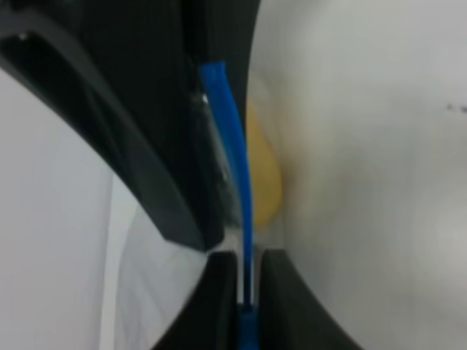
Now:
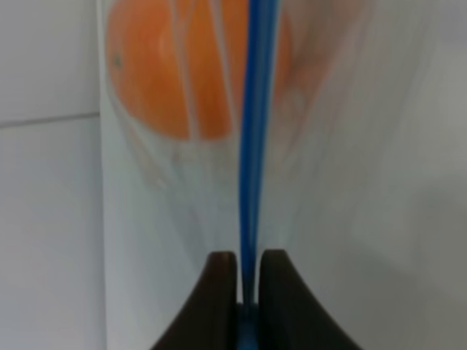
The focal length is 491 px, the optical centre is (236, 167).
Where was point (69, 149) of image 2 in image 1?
out of view
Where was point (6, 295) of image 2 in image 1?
out of view
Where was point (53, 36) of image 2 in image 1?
[66, 337]
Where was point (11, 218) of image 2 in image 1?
out of view
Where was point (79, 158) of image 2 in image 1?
out of view
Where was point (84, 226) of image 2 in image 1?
out of view
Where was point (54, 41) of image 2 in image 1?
[67, 340]
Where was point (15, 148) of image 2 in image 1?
out of view
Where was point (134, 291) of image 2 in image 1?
out of view
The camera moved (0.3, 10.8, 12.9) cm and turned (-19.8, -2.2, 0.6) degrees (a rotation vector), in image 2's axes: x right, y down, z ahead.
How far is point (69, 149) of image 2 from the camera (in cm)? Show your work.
Same point in image 1: out of view, so can't triangulate
Depth by eye ~ 50.1 cm
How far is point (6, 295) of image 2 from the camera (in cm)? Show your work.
Same point in image 1: out of view, so can't triangulate
Depth by eye ~ 53.2 cm
